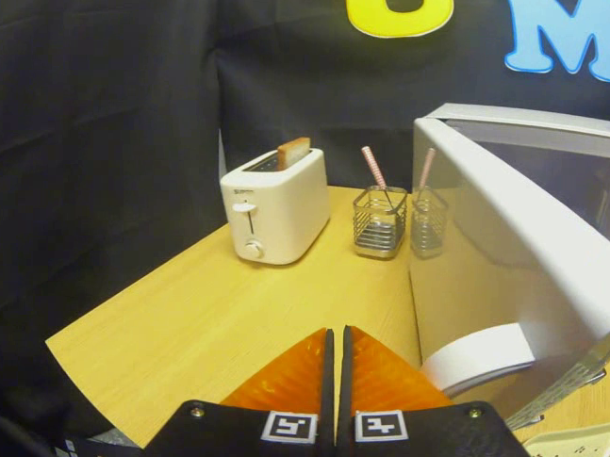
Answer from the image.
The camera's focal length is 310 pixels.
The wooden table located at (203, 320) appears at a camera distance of 40.4 centimeters.
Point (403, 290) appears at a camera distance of 40.6 centimeters.
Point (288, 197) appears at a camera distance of 44.2 centimeters.
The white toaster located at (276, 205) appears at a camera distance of 43.8 centimeters.
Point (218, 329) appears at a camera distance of 38.5 centimeters.
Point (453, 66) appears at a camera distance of 56.1 centimeters.
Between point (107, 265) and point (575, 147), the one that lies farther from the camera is point (107, 265).
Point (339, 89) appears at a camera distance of 72.9 centimeters.
